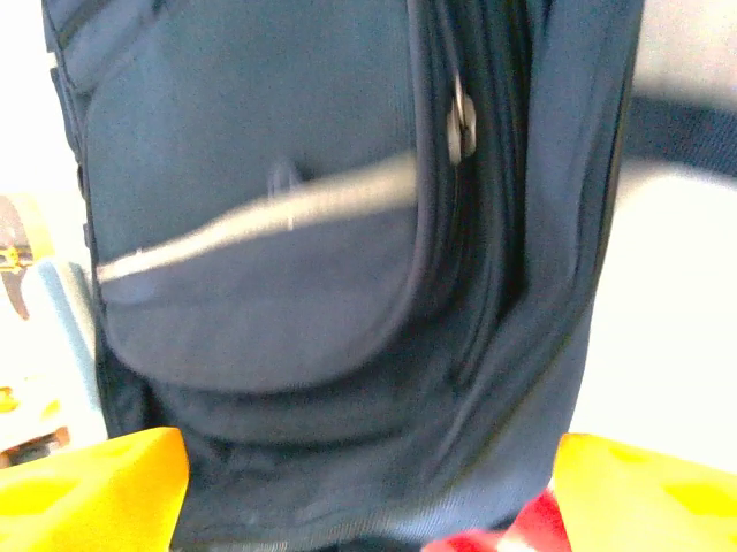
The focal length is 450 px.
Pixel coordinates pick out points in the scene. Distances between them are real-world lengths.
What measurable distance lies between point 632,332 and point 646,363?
0.012 m

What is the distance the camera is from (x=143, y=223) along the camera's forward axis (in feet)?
0.771

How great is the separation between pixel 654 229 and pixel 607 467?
10.5 cm

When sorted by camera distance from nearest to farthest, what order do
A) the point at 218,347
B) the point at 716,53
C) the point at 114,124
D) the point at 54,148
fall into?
the point at 716,53 < the point at 218,347 < the point at 114,124 < the point at 54,148

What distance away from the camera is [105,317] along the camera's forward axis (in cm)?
27.2

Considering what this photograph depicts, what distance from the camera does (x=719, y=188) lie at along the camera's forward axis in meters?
0.138

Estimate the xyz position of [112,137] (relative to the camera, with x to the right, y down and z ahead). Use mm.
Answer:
(-140, -78, 246)

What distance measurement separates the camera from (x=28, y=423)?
534mm

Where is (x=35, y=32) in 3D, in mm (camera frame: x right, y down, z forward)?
(-322, -239, 435)

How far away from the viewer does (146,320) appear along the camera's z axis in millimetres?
238

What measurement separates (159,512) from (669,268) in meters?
0.161

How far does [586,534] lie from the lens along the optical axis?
0.081m

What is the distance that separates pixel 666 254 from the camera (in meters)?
0.149

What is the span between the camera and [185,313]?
0.699 ft

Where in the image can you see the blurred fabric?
(289, 230)

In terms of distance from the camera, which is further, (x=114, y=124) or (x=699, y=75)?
(x=114, y=124)

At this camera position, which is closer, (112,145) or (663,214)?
(663,214)

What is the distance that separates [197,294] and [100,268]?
0.107 m
